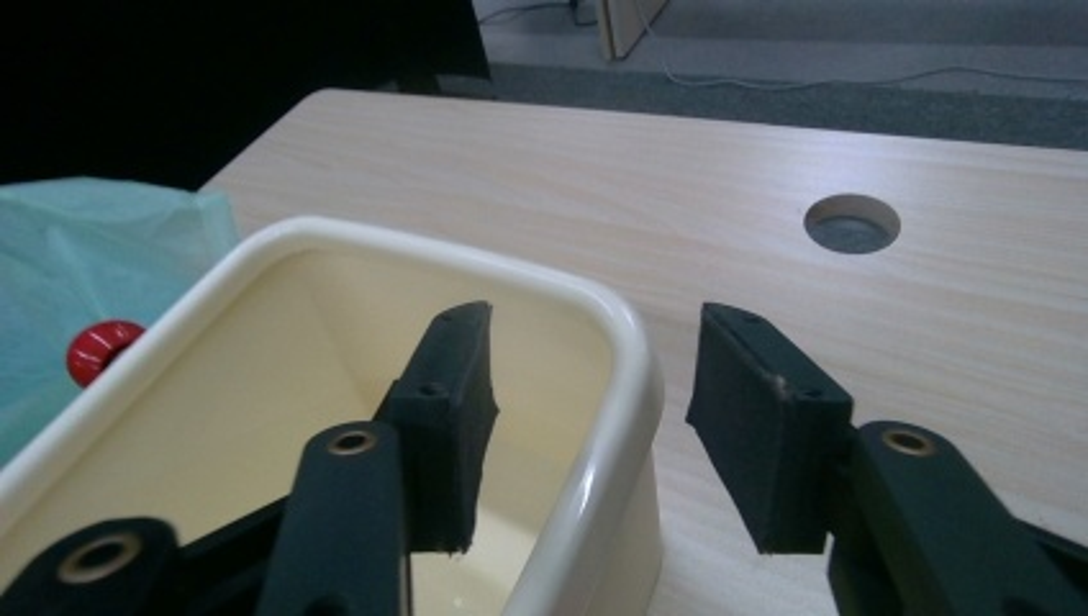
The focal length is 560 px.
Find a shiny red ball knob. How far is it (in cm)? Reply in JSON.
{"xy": [103, 340], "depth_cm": 18.0}
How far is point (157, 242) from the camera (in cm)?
28.1
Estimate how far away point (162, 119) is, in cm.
107.1
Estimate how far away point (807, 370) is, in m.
0.077
